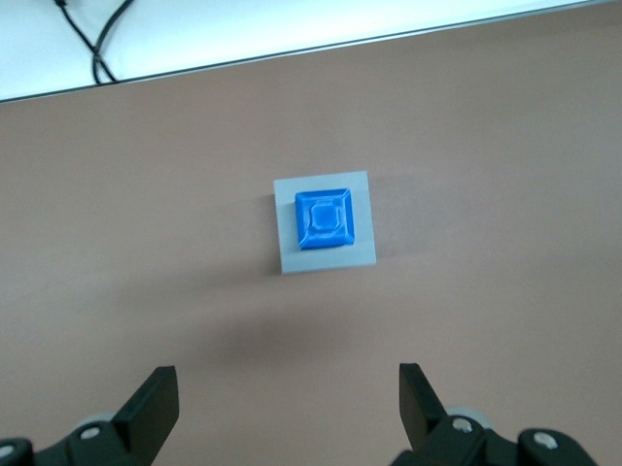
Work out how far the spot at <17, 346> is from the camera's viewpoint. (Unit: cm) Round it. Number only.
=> 42
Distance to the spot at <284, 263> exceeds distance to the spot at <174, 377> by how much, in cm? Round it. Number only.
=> 22
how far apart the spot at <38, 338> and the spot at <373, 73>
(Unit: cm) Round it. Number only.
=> 49
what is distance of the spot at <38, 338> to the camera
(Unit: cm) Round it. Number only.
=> 42
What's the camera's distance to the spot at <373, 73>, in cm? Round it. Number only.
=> 44
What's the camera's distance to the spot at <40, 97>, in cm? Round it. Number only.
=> 44
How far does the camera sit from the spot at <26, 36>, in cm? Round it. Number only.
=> 45
